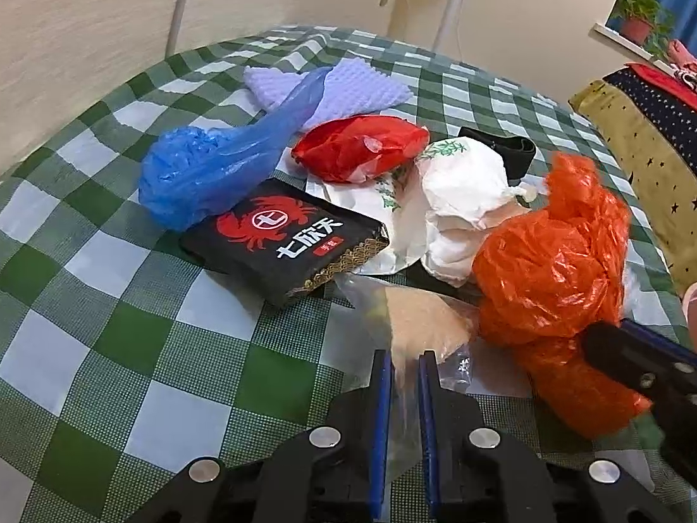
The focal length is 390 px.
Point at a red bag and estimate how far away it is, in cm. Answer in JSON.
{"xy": [354, 150], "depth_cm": 19.9}
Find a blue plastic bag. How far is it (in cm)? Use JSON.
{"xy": [196, 173], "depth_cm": 14.5}
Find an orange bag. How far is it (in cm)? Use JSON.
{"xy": [548, 270], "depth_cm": 14.2}
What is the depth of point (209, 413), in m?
0.117
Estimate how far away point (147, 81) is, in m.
0.223
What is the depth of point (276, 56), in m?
0.346
